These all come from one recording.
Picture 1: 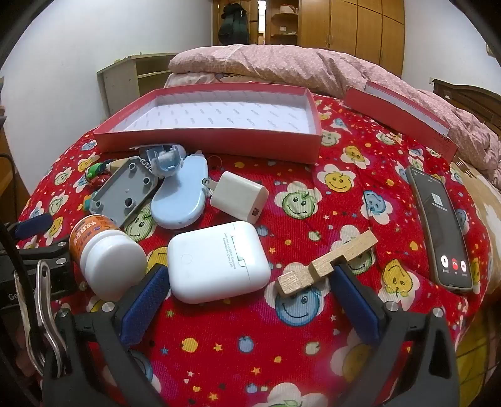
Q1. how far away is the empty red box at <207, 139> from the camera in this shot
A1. The depth is 165 mm.

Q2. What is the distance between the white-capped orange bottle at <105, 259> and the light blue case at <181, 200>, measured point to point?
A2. Looks like 68 mm.

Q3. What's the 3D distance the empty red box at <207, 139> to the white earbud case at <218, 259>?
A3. Roughly 117 mm in a straight line.

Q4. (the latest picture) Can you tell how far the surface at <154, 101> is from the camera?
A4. That's 293 mm.

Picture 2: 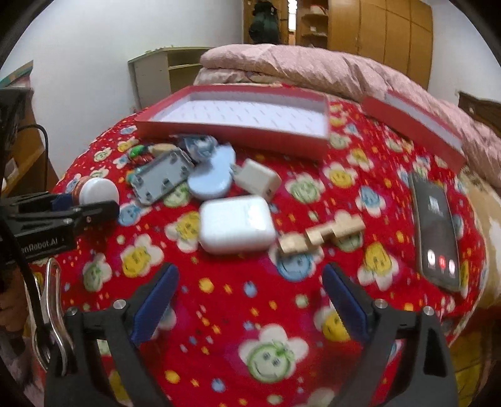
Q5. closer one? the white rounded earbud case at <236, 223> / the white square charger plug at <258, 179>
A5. The white rounded earbud case is nearer the lens.

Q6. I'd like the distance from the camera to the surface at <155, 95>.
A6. Somewhere near 1166 mm.

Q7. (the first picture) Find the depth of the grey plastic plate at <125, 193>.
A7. Somewhere near 138 mm.

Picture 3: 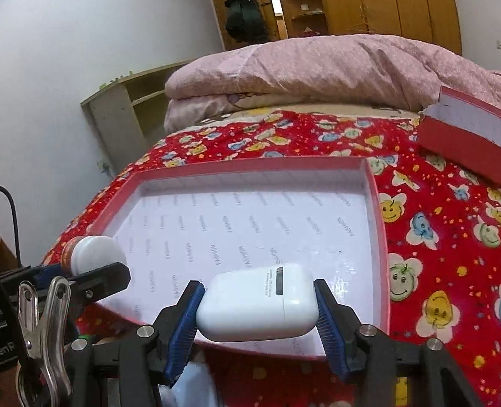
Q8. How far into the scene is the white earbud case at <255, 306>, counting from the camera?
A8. It's roughly 90 mm from the lens.

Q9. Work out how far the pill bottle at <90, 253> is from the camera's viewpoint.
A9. Its depth is about 128 mm.

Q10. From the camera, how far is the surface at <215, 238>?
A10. The surface at <215, 238> sits about 213 mm away.

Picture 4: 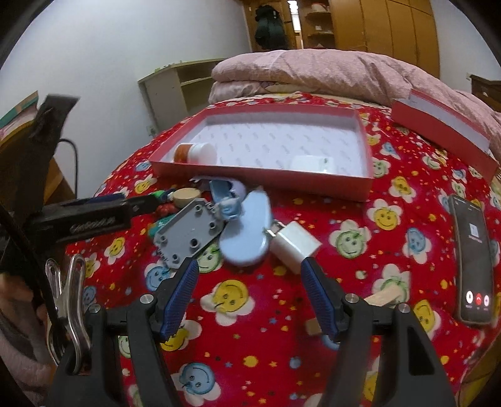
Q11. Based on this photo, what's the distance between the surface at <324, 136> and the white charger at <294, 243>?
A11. Straight line: 195 mm.

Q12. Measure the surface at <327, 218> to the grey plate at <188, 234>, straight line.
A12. That's roughly 129 mm.

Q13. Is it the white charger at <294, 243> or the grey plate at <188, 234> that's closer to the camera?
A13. That would be the white charger.

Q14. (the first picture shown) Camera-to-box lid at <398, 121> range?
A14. About 270 mm from the camera.

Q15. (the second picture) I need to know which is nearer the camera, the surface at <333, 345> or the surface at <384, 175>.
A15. The closer one is the surface at <333, 345>.

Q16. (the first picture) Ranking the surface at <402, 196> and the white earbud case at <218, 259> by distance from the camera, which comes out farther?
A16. The surface at <402, 196>.

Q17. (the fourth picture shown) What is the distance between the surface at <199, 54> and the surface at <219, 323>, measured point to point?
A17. Approximately 2360 mm.

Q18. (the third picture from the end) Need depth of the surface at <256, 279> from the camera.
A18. The camera is 128 mm from the surface at <256, 279>.

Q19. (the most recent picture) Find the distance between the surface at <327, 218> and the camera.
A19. Somewhere near 169 mm.

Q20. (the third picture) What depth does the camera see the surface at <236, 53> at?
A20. It's 726 mm away.

